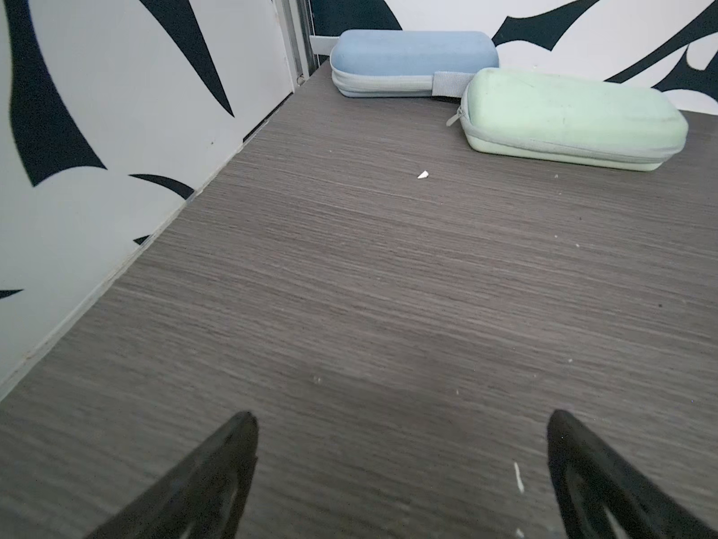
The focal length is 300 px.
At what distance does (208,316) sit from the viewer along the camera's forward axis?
0.583ft

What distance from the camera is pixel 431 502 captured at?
4.67 inches

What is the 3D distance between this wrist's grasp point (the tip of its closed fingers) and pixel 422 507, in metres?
0.05

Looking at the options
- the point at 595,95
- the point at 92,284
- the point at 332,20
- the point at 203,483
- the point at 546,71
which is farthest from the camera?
the point at 332,20

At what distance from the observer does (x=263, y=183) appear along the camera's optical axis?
0.812 ft

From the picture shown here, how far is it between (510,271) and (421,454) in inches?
4.46

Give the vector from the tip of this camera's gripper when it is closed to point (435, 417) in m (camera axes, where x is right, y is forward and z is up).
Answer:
(0.026, 0.041, -0.015)

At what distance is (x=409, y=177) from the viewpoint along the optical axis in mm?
239

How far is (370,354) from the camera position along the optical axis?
15.6 centimetres

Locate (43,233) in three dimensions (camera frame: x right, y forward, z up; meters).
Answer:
(-0.211, 0.226, 0.023)

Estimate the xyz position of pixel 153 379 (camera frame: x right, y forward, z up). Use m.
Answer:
(-0.099, 0.158, -0.050)

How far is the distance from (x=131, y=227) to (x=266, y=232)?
146 millimetres

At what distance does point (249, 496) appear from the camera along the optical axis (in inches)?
4.93

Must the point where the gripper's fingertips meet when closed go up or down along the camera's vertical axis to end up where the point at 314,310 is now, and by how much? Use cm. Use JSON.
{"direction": "up", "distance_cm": 2.8}

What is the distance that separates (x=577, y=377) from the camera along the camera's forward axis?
5.56 inches

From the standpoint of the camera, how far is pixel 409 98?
32.2cm

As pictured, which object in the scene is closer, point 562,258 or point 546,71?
point 562,258

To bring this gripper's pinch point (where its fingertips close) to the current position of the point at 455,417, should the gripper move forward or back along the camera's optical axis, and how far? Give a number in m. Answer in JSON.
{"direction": "forward", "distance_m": 0.040}

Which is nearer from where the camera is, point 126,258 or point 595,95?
point 595,95

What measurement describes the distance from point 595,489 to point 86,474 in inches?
7.19

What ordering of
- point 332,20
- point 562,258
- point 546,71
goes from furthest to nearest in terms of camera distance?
1. point 332,20
2. point 546,71
3. point 562,258

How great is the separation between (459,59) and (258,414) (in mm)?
329

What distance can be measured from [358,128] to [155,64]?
0.17 m

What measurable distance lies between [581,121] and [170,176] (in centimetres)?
36.2

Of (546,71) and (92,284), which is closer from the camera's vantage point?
(92,284)

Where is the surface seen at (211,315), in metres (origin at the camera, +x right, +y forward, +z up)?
(-0.081, 0.178, -0.024)

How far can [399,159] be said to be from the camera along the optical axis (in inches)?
10.01
